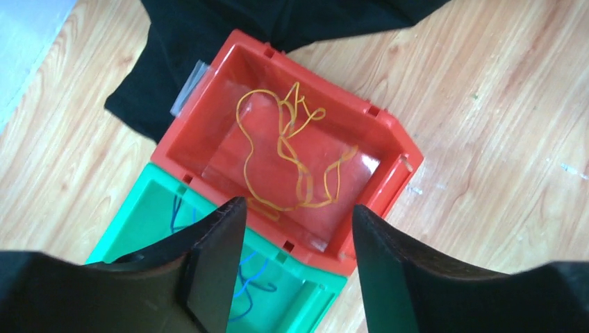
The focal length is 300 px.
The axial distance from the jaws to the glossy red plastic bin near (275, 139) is 12.9 cm.
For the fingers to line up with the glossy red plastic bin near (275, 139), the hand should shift 2.6 cm left.
